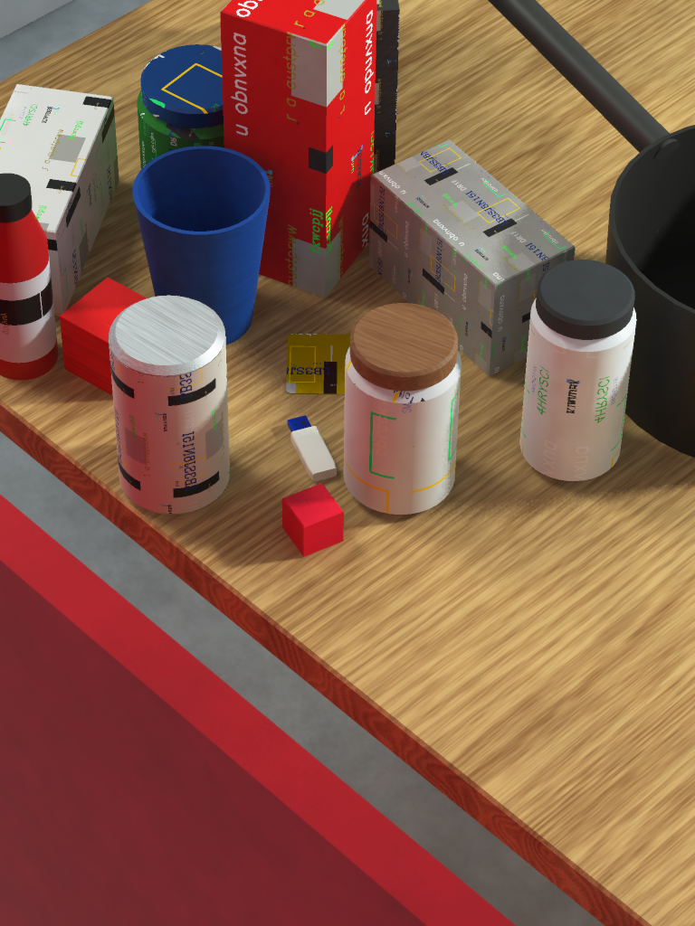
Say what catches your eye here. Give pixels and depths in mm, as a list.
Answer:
- cup (204, 204): 1622 mm
- box (305, 127): 1567 mm

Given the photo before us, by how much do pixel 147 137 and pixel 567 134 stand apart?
305 millimetres

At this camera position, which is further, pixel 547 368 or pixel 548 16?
pixel 548 16

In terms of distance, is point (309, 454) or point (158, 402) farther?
point (309, 454)

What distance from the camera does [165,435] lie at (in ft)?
4.831

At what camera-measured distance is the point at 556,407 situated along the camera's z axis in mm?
1500

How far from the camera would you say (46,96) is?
1685 mm

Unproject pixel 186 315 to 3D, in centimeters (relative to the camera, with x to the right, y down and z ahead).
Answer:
(-9.1, -8.4, 146.7)

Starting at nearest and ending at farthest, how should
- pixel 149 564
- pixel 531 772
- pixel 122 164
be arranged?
1. pixel 531 772
2. pixel 122 164
3. pixel 149 564

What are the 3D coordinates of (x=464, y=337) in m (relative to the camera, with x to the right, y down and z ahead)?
(0.073, -0.078, 1.614)

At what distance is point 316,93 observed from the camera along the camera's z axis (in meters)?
1.544

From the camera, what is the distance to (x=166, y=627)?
251.2cm

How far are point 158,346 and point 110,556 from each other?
3.755 ft

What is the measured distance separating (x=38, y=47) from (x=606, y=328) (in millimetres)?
1827

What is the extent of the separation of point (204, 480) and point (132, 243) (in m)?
0.248

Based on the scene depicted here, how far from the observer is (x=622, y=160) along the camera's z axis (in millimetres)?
1759

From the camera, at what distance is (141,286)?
1.665 meters

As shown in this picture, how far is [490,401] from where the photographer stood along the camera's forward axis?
5.233ft
